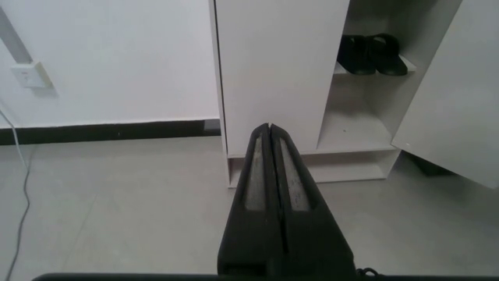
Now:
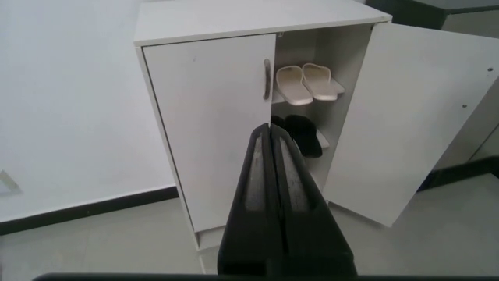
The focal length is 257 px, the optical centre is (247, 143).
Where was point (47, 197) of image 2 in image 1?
[80, 106]
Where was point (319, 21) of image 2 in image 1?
out of view
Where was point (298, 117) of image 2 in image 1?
[375, 38]
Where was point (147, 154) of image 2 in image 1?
[188, 68]
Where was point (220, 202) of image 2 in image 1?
[267, 114]
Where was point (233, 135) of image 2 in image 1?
out of view
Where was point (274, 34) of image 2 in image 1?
out of view
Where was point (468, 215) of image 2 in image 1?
out of view
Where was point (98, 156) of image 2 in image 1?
[136, 61]
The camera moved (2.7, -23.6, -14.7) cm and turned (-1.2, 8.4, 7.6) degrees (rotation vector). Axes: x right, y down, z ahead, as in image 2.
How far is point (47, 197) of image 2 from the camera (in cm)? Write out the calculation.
Match in image 1: (80, 106)
Lens distortion: small
With the camera's turn undone = (80, 106) rotated by (1.2, -8.4, -7.6) degrees = (15, 124)
Shift in y = 124 − 197 = -73 px
Pixels from centre = 124 − 143 = -19 px
Depth = (focal length × move down − pixels from centre × move ahead) / shift = (257 × (-23.6) − (-19) × (-14.7)) / (-73) = (-6065.2 − 279.3) / (-73) = -6344.5 / (-73) = 86.9 cm
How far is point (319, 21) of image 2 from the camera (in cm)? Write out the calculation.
Match in image 1: out of view, so can't triangulate
Depth ≈ 44.2 cm
